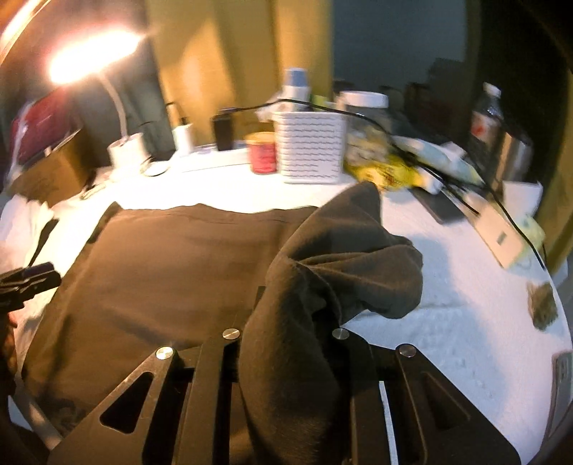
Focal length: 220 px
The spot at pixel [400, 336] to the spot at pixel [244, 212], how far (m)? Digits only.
0.234
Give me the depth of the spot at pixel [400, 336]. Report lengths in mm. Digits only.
156
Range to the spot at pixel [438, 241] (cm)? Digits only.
23.1
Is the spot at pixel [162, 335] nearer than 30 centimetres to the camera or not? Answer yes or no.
Yes.
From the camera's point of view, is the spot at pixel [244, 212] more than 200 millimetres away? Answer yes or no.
Yes.
